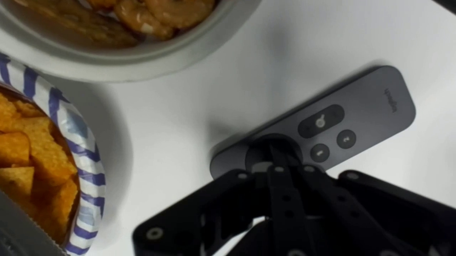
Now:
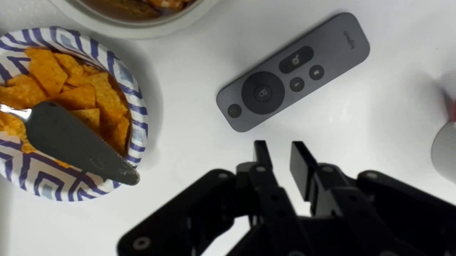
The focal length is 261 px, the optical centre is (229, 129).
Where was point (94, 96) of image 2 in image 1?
[28, 148]
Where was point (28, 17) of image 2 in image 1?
out of view
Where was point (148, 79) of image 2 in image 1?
[114, 127]
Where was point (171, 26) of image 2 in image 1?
[154, 68]
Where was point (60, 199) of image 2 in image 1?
out of view
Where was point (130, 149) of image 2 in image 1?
[73, 235]
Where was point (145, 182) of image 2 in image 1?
out of view
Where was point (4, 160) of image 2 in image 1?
out of view
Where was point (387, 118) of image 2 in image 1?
hidden
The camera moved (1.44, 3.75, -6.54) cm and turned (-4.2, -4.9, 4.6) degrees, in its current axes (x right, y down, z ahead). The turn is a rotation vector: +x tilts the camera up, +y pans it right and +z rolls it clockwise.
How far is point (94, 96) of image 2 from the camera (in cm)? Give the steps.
In image 1: (28, 148)
Lens distortion: small
With the camera's turn undone = (28, 148) rotated by (4.2, 4.9, -4.6) degrees = (63, 142)
Shift in y = 142 - 96 = 46 px
Pixels from centre = 142 - 129 = 13 px
Depth = (focal length * move down - pixels from centre * move ahead) / shift = (261 * 3.75 - 13 * (-6.54)) / 46 = (978.75 - (-85.02)) / 46 = 1063.77 / 46 = 23.1 cm
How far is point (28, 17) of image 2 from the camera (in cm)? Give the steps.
In image 1: out of view, so can't triangulate
Depth ≈ 22.5 cm
